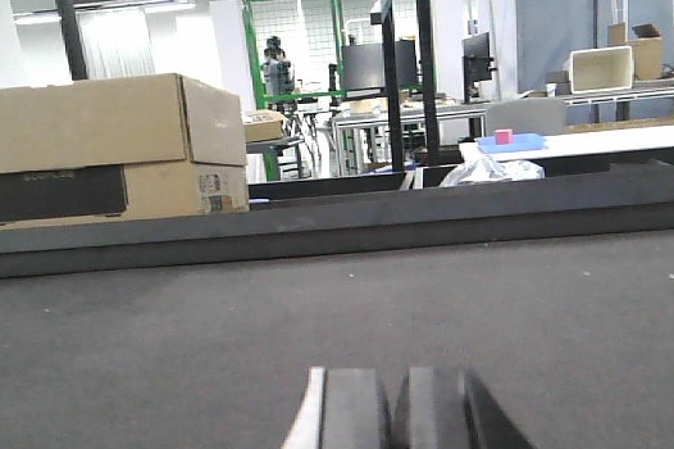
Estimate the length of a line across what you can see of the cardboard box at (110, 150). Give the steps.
Real span ≈ 20.9 cm
Endpoints: (105, 80), (116, 219)
Span in pixels = √((116 − 105)² + (219 − 80)²) = 139 px
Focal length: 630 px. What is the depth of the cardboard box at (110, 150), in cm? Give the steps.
Distance from the camera = focal length × real span ÷ span in pixels = 630 × 20.9 ÷ 139 = 94.7 cm
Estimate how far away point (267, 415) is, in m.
0.517
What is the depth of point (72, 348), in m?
0.695
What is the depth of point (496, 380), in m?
0.531
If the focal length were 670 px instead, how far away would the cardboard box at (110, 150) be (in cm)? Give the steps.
Distance from the camera = focal length × real span ÷ span in pixels = 670 × 20.9 ÷ 139 = 100.7 cm
